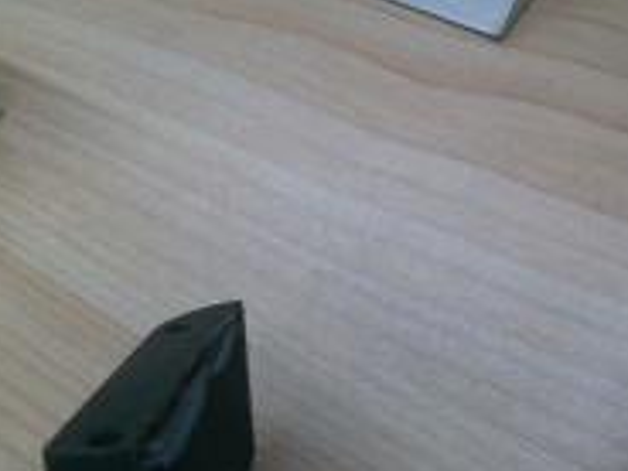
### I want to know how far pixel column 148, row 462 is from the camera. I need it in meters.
0.063 m

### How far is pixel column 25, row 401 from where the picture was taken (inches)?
4.5 in

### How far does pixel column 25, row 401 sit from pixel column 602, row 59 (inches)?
4.7 in

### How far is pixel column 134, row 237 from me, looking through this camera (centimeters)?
13.0 cm

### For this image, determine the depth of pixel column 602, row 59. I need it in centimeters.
14.2 cm

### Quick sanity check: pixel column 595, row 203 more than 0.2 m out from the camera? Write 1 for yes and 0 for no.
0

